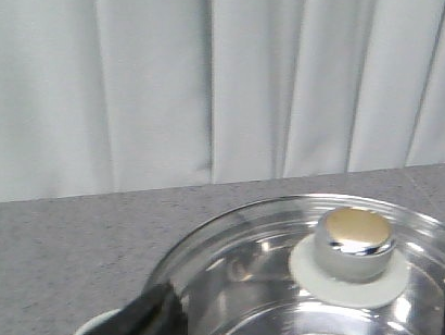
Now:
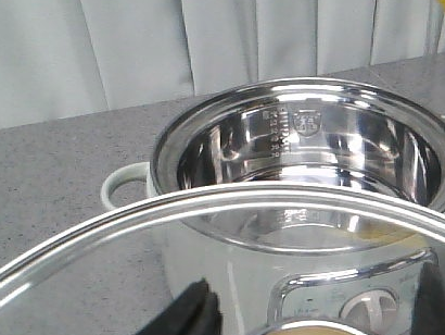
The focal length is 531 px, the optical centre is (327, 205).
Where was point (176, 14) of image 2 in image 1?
[203, 99]
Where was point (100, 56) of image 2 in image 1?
[112, 135]
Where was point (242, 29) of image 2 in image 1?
[273, 120]
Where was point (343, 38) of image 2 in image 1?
[380, 137]
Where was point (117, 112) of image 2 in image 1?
[123, 196]
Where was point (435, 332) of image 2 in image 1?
on the gripper
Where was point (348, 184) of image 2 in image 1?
out of view
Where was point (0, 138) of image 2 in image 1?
out of view
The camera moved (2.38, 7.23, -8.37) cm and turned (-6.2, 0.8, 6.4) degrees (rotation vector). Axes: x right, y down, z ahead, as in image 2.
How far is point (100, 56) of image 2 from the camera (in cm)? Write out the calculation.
Same point in image 1: (112, 135)
Lens distortion: small
Corrected for the turn = (112, 135) rotated by (6.2, -0.8, -6.4) degrees = (89, 101)
Parallax in y = 101 - 56 = 45 px
Pixels from centre = 101 - 205 = -104 px
Depth = (focal length · move down - pixels from centre · move ahead) / parallax = (531 · 7.23 - (-104) · (-8.37)) / 45 = (3839.13 - 870.48) / 45 = 2968.65 / 45 = 66.0 cm
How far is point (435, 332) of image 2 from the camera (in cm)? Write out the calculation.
Same point in image 1: it moves with the camera, so can't triangulate
Depth ≈ 10.8 cm
